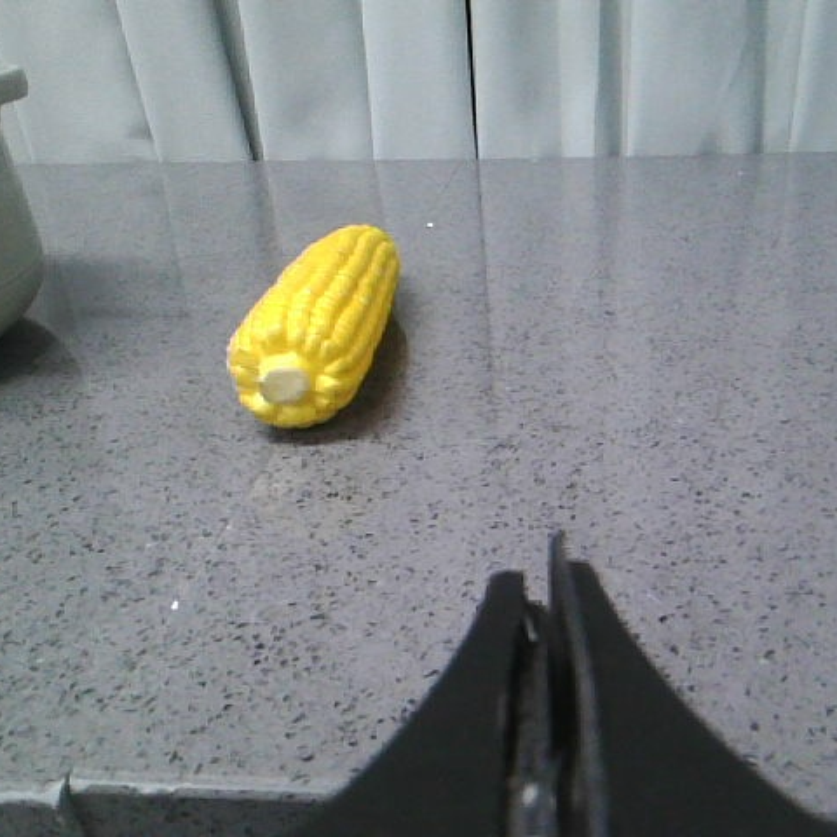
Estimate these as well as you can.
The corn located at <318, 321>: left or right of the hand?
left
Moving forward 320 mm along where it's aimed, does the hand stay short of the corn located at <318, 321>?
nope
